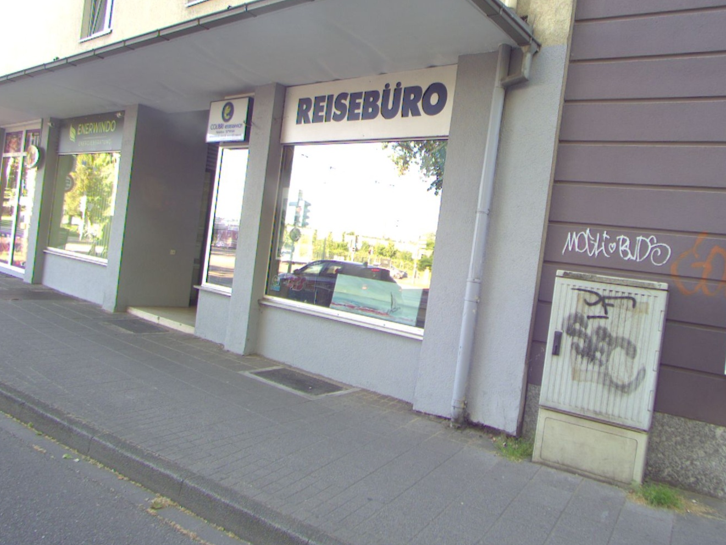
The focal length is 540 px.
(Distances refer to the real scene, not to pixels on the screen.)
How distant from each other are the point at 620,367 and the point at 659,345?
296mm

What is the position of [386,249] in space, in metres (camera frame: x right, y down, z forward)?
(0.45, -0.41, 10.08)

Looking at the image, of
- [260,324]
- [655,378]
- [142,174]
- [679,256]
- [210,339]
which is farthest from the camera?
[142,174]

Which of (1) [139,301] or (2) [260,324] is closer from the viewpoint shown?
(2) [260,324]

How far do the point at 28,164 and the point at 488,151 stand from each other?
10385 mm

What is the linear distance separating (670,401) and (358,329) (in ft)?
9.93

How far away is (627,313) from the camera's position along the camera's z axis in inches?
140

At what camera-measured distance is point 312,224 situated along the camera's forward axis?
630 cm

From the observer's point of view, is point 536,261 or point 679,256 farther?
point 536,261

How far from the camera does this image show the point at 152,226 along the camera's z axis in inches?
362

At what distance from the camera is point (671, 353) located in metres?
3.65

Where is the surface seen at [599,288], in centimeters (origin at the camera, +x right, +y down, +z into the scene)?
(167, 11, 368)

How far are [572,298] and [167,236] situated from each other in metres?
7.40

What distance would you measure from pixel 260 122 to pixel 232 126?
1.96 feet

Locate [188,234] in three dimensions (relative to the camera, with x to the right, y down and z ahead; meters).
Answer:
(-2.95, -0.63, 9.68)

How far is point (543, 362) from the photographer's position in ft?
13.7

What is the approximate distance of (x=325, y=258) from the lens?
9138 millimetres

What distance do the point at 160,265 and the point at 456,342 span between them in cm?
633

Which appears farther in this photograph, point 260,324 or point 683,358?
point 260,324

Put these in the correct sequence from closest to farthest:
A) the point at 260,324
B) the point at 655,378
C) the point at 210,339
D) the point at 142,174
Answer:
the point at 655,378
the point at 260,324
the point at 210,339
the point at 142,174

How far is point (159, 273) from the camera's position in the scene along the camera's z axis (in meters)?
9.38

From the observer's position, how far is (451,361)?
15.3 ft

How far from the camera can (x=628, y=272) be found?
390cm
